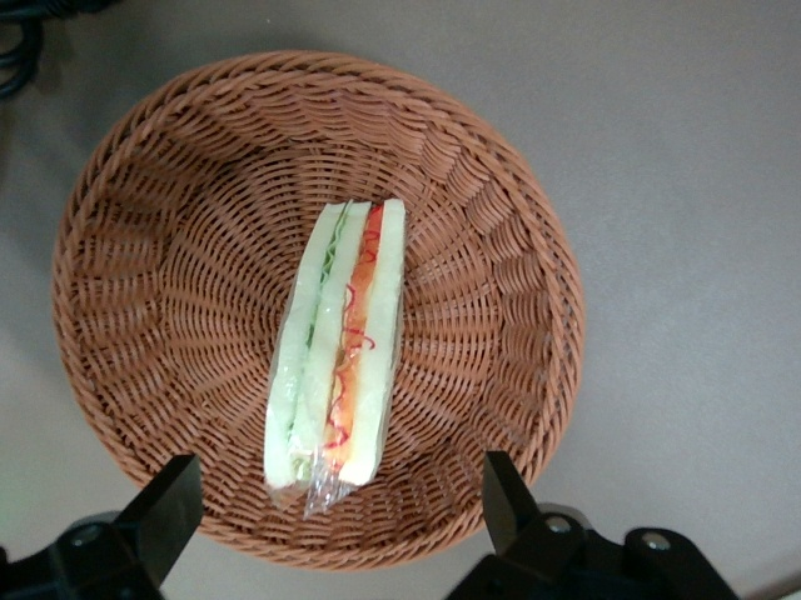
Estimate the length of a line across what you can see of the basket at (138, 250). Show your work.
True size ≈ 28.6 cm
Opposite edges: (97, 149), (542, 468)
Apparent size = sqrt((542 - 97)^2 + (468 - 149)^2) = 548 px
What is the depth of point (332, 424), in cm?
20.1
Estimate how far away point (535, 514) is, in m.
0.115
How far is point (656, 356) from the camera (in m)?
0.298
